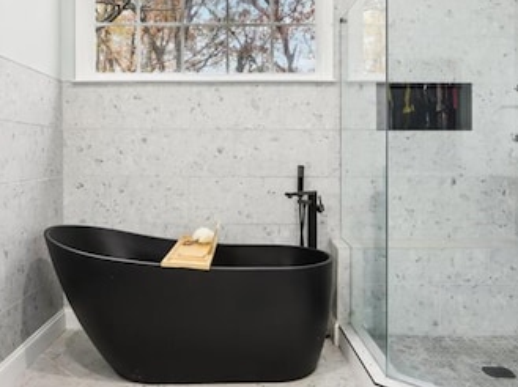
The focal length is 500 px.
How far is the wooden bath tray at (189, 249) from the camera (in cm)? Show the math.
Edge pixels: (162, 258), (213, 258)
Real size ≈ 24.7 cm
Size in pixels = 213 − 162 = 51 px
Distance from the camera = focal length × real size / size in pixels = 500 × 24.7 / 51 = 242.2 cm
